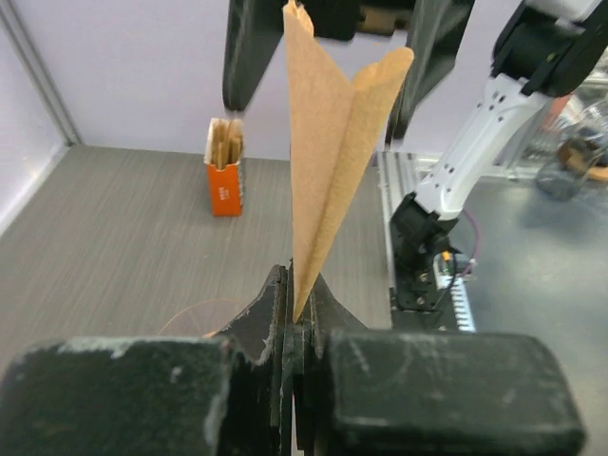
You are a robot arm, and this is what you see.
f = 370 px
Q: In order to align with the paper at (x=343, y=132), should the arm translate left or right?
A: right
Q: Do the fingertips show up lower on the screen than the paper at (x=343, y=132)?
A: yes
